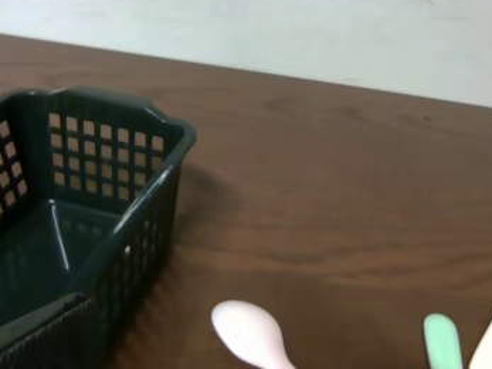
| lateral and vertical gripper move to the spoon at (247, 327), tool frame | 0.041 metres left, 0.131 metres down |
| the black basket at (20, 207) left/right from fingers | 0.203 metres left |
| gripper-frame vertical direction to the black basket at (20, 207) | down |
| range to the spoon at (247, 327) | 0.278 metres |
